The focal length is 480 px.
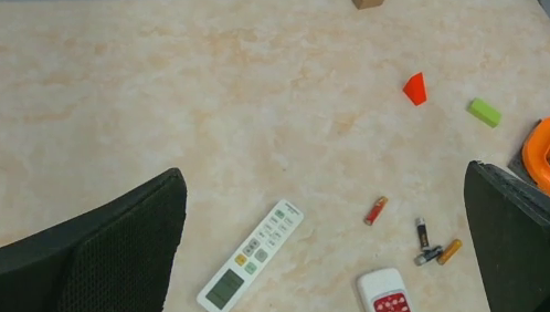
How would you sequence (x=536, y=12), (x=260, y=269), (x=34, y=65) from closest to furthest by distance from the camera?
1. (x=260, y=269)
2. (x=34, y=65)
3. (x=536, y=12)

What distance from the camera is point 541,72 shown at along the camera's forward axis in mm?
810

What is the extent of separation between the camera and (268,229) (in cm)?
55.3

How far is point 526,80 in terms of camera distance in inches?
31.12

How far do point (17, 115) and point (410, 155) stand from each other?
0.50 metres

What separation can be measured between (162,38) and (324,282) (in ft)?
1.29

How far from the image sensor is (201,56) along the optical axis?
673 mm

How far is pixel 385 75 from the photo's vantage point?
0.73 m

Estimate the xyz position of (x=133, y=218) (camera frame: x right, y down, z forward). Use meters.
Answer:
(-0.031, 0.013, 0.111)

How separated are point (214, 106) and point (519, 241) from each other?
55.8 centimetres

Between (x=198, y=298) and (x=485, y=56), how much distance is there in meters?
0.62

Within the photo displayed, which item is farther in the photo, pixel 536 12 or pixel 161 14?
pixel 536 12

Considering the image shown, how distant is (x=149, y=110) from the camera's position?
2.026ft

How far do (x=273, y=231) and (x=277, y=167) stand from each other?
0.09 m

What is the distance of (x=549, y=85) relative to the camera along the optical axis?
2.617 ft

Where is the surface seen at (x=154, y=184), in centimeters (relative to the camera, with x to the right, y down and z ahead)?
(-3.1, 0.7, 12.8)

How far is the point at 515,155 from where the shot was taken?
2.300ft

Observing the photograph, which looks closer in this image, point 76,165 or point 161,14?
point 76,165

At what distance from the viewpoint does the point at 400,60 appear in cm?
75.1

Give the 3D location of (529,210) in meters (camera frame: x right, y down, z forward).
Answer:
(0.055, 0.012, 0.099)

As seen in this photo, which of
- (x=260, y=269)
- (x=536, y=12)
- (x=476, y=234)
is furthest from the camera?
(x=536, y=12)

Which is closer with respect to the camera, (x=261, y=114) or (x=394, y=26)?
(x=261, y=114)

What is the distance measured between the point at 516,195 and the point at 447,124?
24.92 inches
